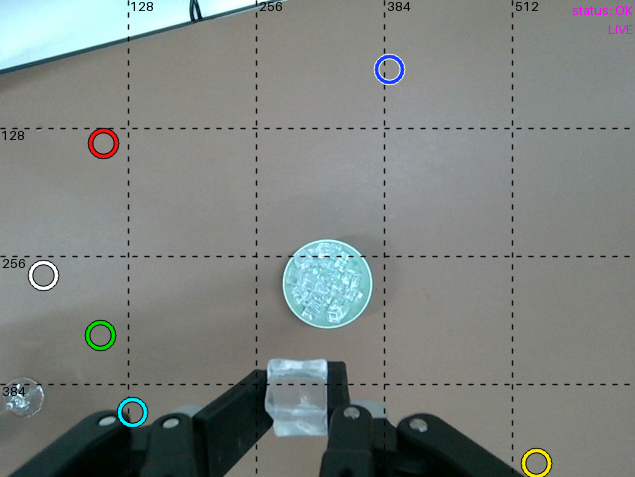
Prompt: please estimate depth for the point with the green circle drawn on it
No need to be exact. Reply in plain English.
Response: Measured from the camera, the point with the green circle drawn on it is 66 centimeters away.

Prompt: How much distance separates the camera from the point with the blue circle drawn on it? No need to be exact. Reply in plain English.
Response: The camera's distance to the point with the blue circle drawn on it comes out to 61 centimeters.

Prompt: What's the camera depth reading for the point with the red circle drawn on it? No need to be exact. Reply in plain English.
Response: Along the camera's viewing axis, the point with the red circle drawn on it is 64 centimeters out.

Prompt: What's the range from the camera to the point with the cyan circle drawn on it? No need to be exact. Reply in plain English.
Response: The photo places the point with the cyan circle drawn on it at a depth of 67 centimeters.

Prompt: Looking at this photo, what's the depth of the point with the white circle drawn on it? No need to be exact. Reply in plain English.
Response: In this image, the depth of the point with the white circle drawn on it is roughly 66 centimeters.

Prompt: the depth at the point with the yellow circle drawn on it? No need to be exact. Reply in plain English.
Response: The point with the yellow circle drawn on it lies at roughly 64 centimeters from the camera.

